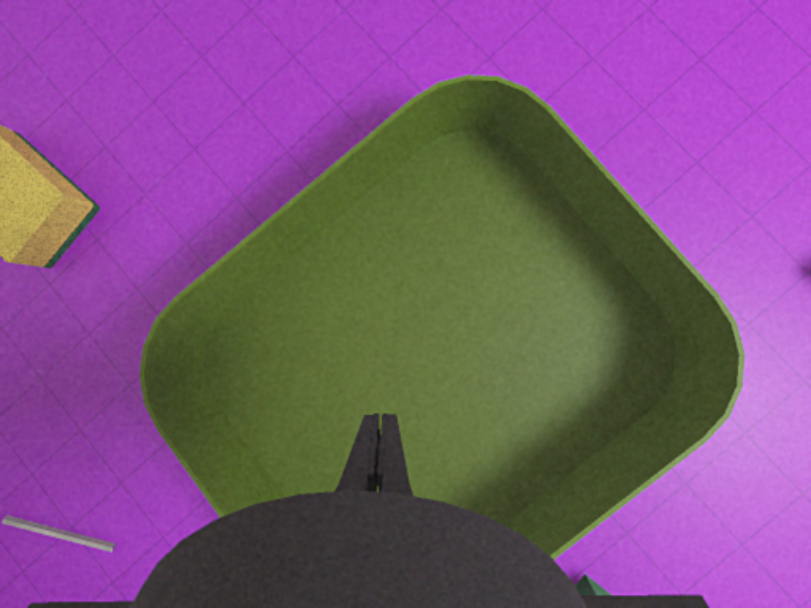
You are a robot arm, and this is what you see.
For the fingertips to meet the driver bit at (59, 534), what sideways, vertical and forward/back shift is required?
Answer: Left 9.0 inches, down 6.9 inches, forward 4.3 inches.
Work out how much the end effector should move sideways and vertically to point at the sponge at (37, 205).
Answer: Left 9.0 inches, up 1.4 inches.
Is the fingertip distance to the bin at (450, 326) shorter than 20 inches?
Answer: Yes.
